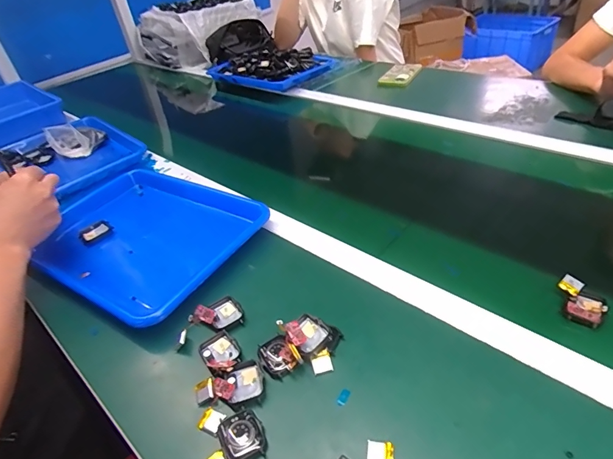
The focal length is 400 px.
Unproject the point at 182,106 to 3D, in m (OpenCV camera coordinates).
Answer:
(-0.493, -0.488, 1.583)

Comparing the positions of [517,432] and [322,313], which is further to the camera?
[322,313]

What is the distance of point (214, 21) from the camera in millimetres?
1326

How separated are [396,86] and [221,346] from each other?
2.651ft

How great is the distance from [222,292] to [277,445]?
0.203 metres

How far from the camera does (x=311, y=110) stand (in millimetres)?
1423

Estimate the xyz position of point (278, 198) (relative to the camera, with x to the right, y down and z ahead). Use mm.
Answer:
(-60, -68, 866)

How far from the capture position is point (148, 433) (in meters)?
0.388

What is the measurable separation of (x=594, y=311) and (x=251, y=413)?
0.366 meters

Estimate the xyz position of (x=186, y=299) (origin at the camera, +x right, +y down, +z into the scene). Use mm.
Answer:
(-148, 87, 493)

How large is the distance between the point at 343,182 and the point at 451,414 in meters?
1.236

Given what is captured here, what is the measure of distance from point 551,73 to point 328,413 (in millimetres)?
923

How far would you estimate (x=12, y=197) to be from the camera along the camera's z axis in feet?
1.576

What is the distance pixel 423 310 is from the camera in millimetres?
451

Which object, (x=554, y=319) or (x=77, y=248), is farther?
(x=77, y=248)

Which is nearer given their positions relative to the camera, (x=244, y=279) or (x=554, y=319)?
(x=554, y=319)

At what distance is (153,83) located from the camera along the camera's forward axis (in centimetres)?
149.9

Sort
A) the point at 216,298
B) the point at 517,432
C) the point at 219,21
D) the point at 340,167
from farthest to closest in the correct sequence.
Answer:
the point at 340,167 → the point at 219,21 → the point at 216,298 → the point at 517,432

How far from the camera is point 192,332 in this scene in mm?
459

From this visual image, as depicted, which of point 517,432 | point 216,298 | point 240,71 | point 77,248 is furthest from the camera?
point 240,71

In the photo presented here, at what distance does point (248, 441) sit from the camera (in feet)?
1.151

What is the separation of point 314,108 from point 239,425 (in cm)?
121.9

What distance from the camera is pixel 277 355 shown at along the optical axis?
1.367 ft
